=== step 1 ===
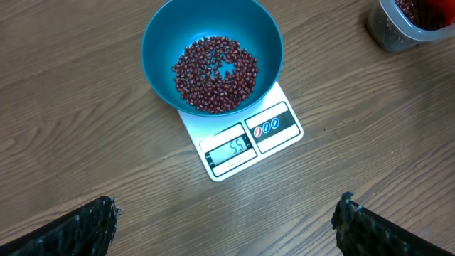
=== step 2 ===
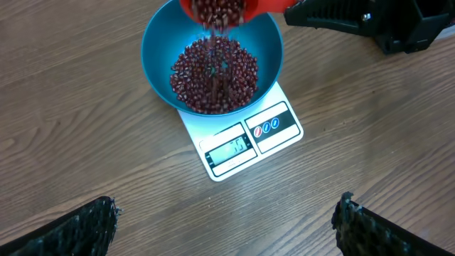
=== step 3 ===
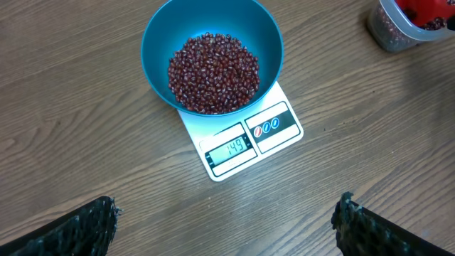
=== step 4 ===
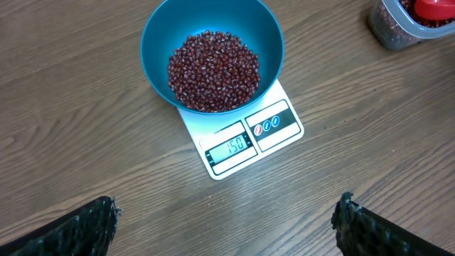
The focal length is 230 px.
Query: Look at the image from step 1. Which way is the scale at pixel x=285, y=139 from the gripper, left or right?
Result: Right.
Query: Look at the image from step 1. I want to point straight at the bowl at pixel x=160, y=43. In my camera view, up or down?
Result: Up.
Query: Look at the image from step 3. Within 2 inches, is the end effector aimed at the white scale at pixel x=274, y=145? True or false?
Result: False.
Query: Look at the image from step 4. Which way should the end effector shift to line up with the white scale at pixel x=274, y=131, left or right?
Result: Right.
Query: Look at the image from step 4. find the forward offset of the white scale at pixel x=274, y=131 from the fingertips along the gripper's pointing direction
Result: 9.0 inches.
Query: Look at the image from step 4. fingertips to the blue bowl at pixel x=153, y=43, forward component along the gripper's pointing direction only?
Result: 9.3 inches.
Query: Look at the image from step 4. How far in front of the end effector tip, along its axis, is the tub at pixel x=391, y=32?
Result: 12.1 inches.
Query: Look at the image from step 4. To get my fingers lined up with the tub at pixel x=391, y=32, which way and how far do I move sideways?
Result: Right by 9.7 inches.
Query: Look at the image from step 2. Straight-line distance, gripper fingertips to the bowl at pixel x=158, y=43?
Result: 10.4 inches.
